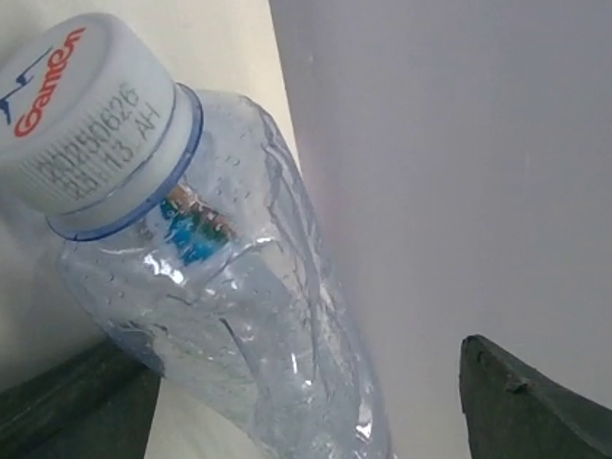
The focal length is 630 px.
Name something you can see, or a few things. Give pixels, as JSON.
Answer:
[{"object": "crumpled clear bottle", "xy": [242, 324]}]

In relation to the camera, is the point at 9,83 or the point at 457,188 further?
the point at 457,188

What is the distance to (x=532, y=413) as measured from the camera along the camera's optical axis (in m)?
0.092

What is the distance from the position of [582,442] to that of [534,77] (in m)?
0.102

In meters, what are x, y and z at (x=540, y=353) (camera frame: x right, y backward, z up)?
(0.076, -0.200, -0.040)

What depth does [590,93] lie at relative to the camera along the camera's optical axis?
149 millimetres

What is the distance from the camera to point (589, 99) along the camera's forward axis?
0.150 meters

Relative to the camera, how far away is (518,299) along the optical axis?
0.632ft

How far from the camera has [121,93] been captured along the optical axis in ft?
0.292

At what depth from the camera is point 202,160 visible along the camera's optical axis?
0.330 ft

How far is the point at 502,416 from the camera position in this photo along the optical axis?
0.109 metres

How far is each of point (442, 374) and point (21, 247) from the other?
6.25 inches

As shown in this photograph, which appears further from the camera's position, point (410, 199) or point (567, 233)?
point (410, 199)

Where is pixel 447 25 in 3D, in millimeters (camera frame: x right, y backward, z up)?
(36, -160, 51)

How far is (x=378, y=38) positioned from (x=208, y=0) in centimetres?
4.8

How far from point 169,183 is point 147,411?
68mm

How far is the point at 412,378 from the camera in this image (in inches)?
9.44

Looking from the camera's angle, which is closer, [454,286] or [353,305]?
[454,286]
